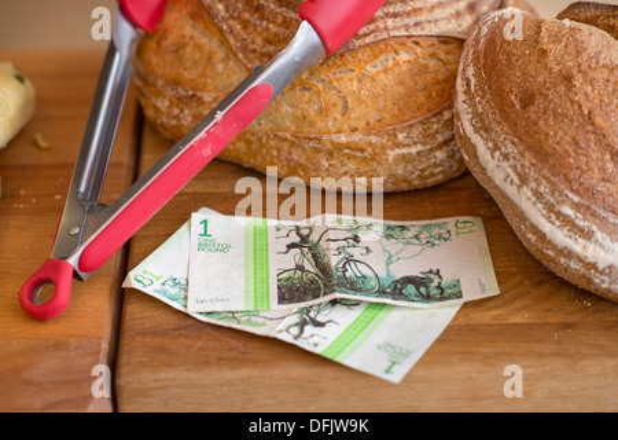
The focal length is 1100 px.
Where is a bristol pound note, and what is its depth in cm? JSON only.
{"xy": [335, 263], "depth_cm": 48.5}
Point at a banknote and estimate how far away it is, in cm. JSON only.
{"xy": [308, 326], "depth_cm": 45.8}
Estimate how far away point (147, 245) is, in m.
0.501
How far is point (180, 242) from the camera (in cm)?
49.6
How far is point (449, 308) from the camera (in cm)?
46.8
